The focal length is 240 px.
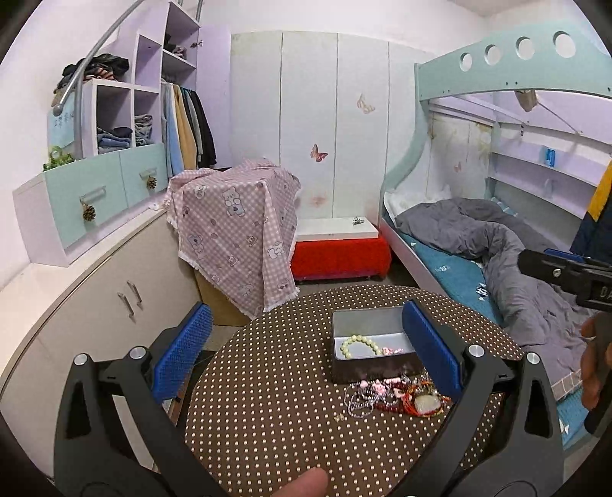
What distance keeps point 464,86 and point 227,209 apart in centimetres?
141.1

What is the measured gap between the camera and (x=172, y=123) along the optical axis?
960mm

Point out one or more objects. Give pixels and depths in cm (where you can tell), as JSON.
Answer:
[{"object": "bunk bed", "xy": [497, 77]}, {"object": "small polka-dot table", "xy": [275, 382], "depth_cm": 29.2}]

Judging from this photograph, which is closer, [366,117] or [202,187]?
[202,187]

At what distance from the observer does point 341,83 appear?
140.5cm

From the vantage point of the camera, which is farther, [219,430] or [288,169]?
[288,169]

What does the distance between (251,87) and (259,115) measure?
224 mm

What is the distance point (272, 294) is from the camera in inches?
40.46

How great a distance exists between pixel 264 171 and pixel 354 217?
869 millimetres

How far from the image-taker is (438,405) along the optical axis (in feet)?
0.729

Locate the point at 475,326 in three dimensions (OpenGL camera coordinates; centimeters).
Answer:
(33.0, -17.7, -35.3)

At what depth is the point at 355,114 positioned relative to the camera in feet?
4.941

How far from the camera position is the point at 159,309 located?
2.605 ft

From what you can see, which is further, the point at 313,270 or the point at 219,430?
the point at 313,270

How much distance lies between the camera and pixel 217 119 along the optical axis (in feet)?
4.508

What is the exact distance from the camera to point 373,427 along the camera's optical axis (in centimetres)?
21.7

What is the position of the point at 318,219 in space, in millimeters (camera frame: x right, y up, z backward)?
(80, 128, -1770)

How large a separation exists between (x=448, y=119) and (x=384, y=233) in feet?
3.661
